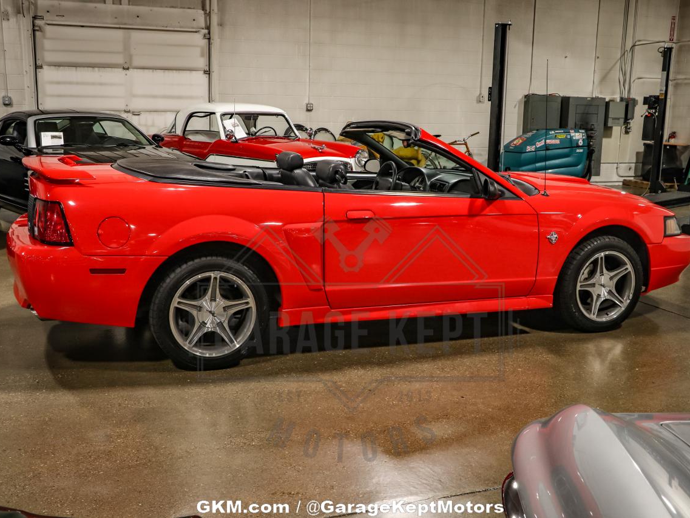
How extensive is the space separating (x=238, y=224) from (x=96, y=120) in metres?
5.17

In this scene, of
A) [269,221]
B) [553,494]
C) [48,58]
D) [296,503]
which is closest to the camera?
[553,494]

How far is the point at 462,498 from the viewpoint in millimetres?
2516

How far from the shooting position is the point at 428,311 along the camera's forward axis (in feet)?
12.8

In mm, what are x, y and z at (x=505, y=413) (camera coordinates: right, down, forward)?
(767, 735, 3218)

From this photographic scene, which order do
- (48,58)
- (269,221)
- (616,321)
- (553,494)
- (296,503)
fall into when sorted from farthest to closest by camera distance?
(48,58) → (616,321) → (269,221) → (296,503) → (553,494)

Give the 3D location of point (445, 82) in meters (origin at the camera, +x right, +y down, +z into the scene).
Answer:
(2.05, -3.60, 13.82)

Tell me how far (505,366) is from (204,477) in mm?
1887

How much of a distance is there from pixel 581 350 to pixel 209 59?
10.1 metres

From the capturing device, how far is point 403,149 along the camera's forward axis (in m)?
11.5

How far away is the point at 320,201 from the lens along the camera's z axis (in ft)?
12.1

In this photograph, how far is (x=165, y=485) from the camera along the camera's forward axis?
8.40 feet

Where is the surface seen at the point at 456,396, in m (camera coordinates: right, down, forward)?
(0.56, 0.69, 3.41)

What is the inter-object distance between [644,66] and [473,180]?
12.9 metres

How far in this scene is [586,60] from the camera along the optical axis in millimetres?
14592

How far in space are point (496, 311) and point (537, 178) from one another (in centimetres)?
98

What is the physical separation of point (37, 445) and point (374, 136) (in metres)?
2.90

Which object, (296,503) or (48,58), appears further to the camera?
(48,58)

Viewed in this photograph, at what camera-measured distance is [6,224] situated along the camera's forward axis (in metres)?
8.24

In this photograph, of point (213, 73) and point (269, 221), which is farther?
point (213, 73)

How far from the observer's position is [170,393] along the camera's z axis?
338 cm

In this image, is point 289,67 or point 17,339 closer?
point 17,339

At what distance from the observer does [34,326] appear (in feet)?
14.5
